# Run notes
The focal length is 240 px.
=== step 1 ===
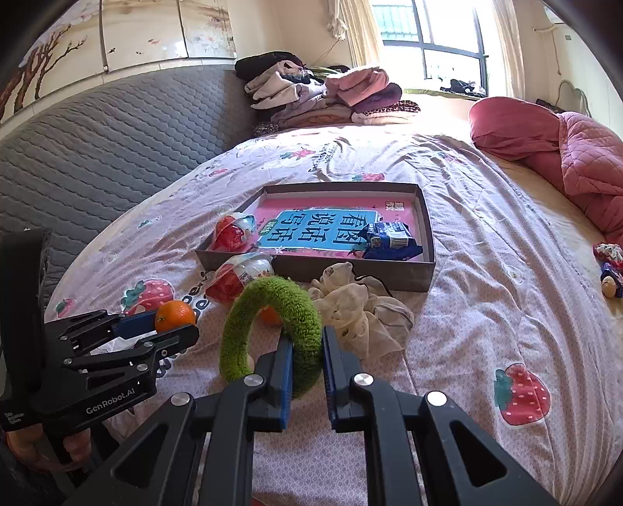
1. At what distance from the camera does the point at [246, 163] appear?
It's about 70.4 cm away.
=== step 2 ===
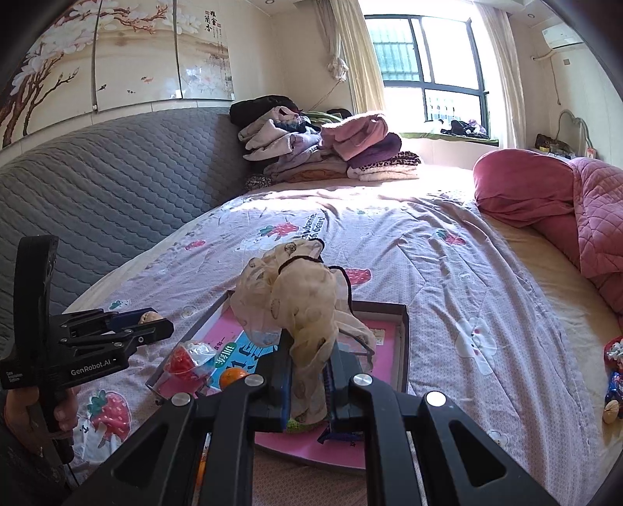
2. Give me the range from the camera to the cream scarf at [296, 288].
The camera is 10.3 cm from the cream scarf at [296, 288].
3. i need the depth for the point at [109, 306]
It's roughly 43.5 cm from the lens.
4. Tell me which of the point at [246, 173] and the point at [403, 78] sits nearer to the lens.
Closer: the point at [246, 173]
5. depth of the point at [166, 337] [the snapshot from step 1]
It's roughly 14.5 cm from the lens.
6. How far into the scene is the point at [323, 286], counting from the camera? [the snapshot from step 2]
Roughly 10.1 cm from the viewpoint.
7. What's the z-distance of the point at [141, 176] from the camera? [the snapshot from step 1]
That's 68.4 cm.
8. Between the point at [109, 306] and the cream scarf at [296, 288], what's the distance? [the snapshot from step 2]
~59.7 cm
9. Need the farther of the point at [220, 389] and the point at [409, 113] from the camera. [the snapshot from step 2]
The point at [409, 113] is deeper.
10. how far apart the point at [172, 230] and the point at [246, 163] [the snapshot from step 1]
It's about 38.1 cm.
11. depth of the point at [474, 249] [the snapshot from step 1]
I'd estimate 26.2 cm.
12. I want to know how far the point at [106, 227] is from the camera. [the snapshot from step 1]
57.2 cm, roughly.
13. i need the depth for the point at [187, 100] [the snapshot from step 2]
Roughly 107.6 cm.
